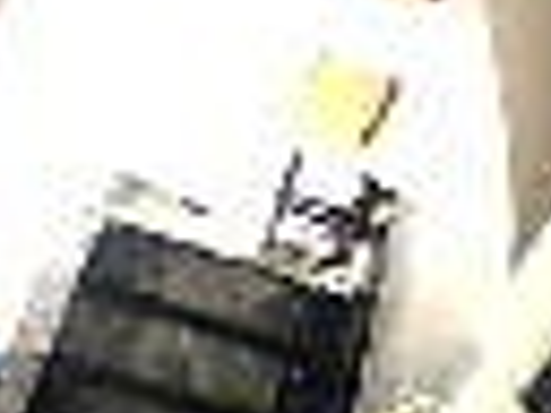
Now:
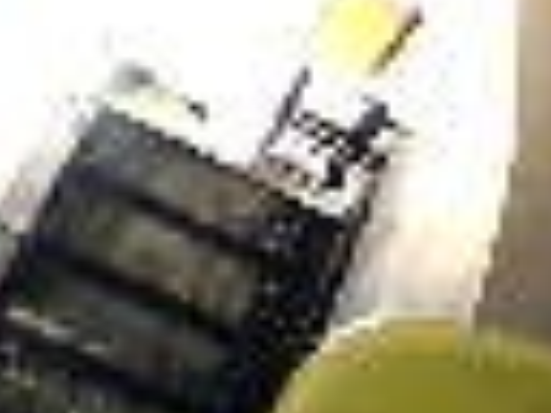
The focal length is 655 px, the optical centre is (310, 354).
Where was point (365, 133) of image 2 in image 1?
[364, 208]
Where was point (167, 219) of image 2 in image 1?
[182, 320]
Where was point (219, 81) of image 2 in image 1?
[214, 180]
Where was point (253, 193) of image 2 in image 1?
[264, 282]
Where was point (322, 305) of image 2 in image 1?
[348, 384]
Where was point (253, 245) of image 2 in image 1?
[271, 334]
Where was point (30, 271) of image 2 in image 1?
[54, 388]
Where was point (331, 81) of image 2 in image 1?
[322, 162]
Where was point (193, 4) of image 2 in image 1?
[178, 107]
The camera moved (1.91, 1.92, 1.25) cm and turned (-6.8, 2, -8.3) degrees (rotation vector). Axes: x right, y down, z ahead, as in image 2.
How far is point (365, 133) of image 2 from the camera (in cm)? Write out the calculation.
In image 1: (364, 208)
Lens distortion: too large to triangulate
Estimated depth ≈ 442.0 cm
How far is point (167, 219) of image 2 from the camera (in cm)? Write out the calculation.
In image 1: (182, 320)
Lens distortion: small
With the camera's turn undone = (182, 320) rotated by (6.8, -2, 8.3) degrees = (168, 221)
Parallax in y = 221 - 219 = 2 px, too small to triangulate
Estimated depth ≈ 370.8 cm
